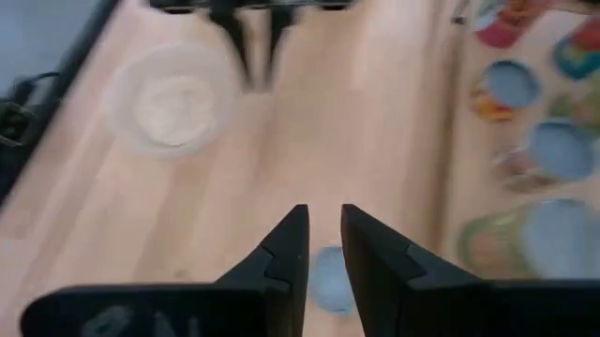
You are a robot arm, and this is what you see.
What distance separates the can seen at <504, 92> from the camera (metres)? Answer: It's about 0.335 m away.
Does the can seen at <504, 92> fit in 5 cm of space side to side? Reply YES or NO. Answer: NO
